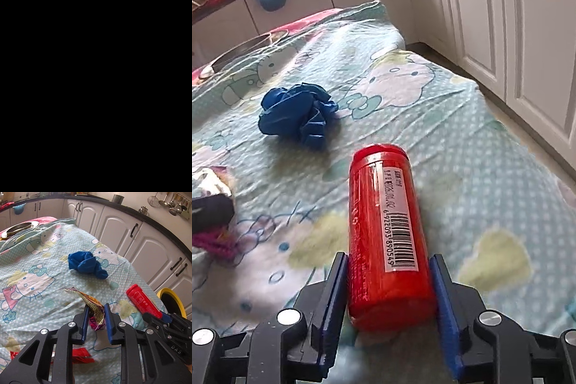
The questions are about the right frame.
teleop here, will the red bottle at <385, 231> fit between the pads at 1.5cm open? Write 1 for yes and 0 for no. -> 0
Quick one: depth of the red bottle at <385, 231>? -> 4.3in
